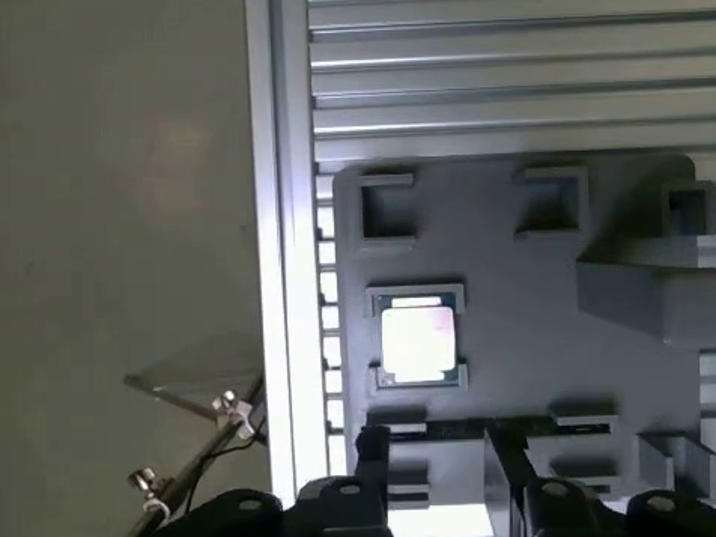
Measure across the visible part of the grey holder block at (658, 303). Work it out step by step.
True size: about 2.8 cm
Edges: (657, 338), (661, 266)
Size in pixels = sqrt((661 - 657)^2 + (338 - 266)^2) = 72 px
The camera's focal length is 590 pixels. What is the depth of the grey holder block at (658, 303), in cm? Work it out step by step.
Depth = focal length * true size / size in pixels = 590 * 2.8 / 72 = 22.9 cm
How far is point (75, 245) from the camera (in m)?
1.230
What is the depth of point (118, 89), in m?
1.220
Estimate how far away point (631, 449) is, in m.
0.353
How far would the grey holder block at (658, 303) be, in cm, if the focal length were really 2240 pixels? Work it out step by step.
Depth = focal length * true size / size in pixels = 2240 * 2.8 / 72 = 87.1 cm
